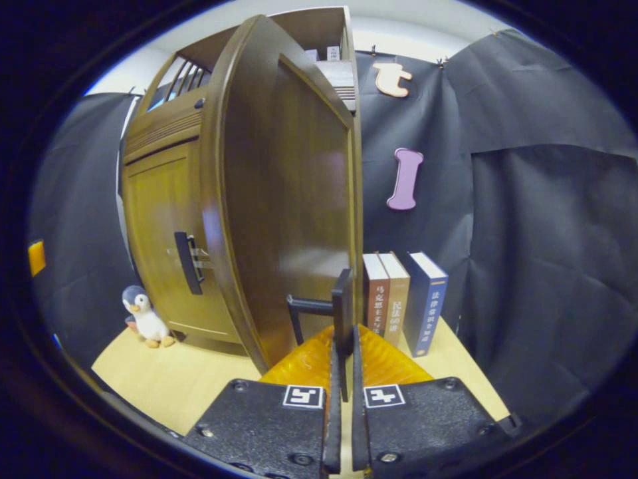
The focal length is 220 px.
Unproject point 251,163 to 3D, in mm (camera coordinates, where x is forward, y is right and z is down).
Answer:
(111, -39, -49)

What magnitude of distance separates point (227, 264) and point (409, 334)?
0.555 metres

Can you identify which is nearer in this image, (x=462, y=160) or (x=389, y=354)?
(x=389, y=354)

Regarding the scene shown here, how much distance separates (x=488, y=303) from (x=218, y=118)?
3.623 ft

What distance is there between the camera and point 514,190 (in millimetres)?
505

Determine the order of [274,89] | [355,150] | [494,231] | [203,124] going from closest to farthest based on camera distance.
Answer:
[203,124], [274,89], [355,150], [494,231]

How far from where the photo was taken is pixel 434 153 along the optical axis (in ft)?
2.617

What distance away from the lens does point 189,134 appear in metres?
0.304

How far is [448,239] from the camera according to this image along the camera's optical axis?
0.901 meters

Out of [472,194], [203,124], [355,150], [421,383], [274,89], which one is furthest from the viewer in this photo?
[472,194]

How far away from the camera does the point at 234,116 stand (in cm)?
8.8

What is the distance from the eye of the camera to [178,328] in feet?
1.517

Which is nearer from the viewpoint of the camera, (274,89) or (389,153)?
(274,89)

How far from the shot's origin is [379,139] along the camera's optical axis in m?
0.799

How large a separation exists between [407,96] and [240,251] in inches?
42.89

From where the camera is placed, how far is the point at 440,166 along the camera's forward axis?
812 millimetres

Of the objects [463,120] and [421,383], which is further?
[463,120]

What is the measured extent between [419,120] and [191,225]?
1.001m

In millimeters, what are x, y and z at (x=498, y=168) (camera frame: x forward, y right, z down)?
(564, 688, -327)

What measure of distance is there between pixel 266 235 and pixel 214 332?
0.474m

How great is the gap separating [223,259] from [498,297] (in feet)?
3.297

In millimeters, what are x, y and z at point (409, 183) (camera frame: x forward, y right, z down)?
(845, 393, -285)

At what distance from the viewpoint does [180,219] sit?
0.361m
